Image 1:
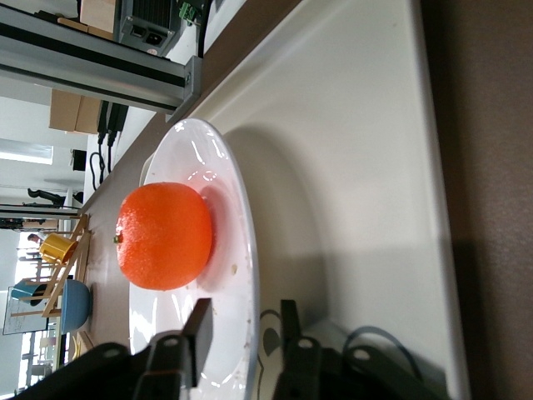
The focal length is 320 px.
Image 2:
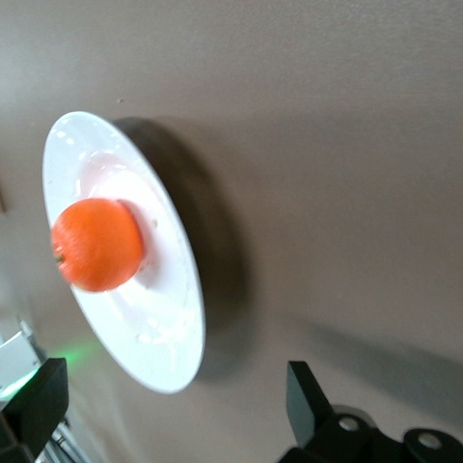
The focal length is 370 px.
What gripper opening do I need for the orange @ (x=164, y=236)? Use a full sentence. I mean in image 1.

The orange @ (x=164, y=236) has a width of 6.2 cm.

